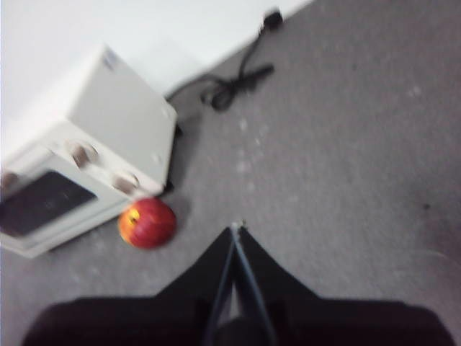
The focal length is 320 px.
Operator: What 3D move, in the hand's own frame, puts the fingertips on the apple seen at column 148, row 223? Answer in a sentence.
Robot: In gripper coordinates, the offset from the fingertips to the apple seen at column 148, row 223 is 0.118 metres left, 0.149 metres down and 0.266 metres forward.
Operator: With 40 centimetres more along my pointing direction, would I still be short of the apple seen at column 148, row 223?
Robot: no
